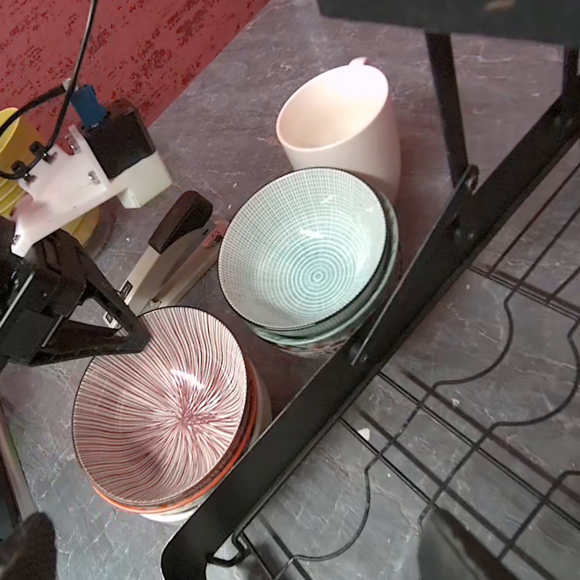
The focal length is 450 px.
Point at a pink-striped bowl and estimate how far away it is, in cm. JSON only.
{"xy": [161, 402], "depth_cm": 31.1}
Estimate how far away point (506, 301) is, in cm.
29.2
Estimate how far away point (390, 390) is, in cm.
30.1
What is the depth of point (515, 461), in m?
0.248
